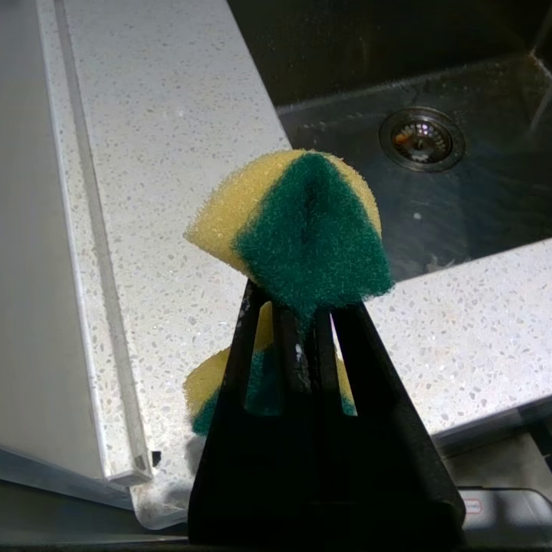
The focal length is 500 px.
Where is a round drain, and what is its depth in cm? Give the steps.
Location: (423, 146)
Edges: (380, 139), (462, 139)
Apparent size = 462 - 380 = 82 px
Physical size: about 11.6 cm
Depth = focal length * physical size / apparent size = 500 * 11.6 / 82 = 70.7 cm
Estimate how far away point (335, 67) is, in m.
0.684
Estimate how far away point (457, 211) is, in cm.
64.1
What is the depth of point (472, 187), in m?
0.659
